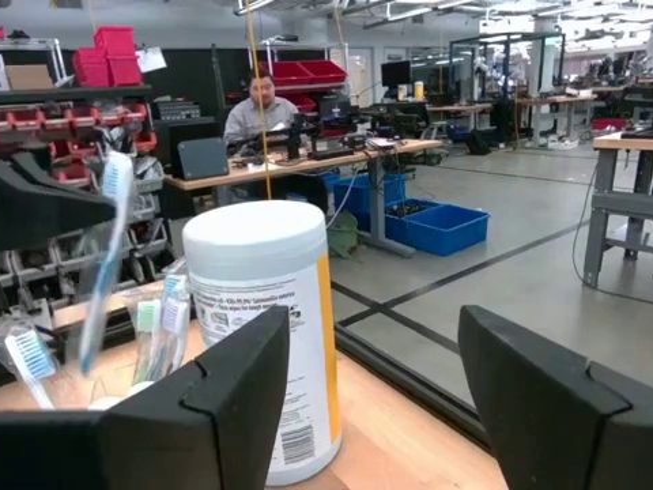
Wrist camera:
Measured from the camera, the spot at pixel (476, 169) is 5.46 meters away.
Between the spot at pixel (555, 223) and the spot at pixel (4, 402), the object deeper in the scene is the spot at pixel (555, 223).
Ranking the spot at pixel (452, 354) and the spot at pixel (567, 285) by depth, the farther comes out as the spot at pixel (567, 285).
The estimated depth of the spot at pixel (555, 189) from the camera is 4.51 meters.
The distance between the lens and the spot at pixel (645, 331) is 2.00 meters.
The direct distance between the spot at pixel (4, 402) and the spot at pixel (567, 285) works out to 2.67 meters.
